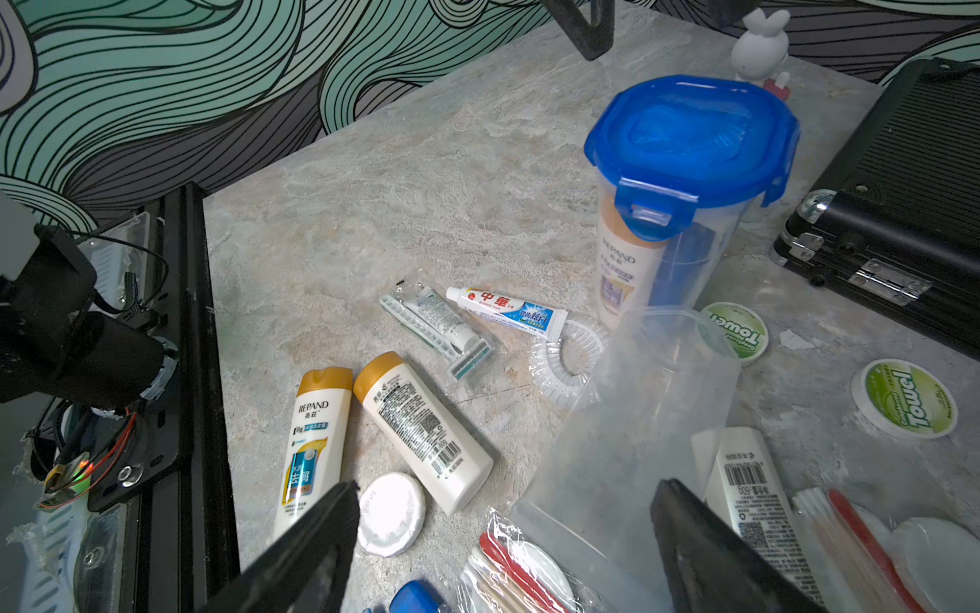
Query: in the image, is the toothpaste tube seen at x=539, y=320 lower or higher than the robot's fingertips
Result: higher
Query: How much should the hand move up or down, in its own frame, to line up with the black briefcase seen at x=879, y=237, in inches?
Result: up 1.0
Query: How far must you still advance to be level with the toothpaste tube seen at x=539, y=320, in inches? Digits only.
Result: 7.1
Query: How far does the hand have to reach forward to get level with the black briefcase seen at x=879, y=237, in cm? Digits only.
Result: 15.1
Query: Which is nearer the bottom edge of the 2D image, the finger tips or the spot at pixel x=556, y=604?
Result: the spot at pixel x=556, y=604
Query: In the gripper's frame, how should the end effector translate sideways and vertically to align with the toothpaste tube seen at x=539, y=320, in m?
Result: right 0.031, then down 0.048
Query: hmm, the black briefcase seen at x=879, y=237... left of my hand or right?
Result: right
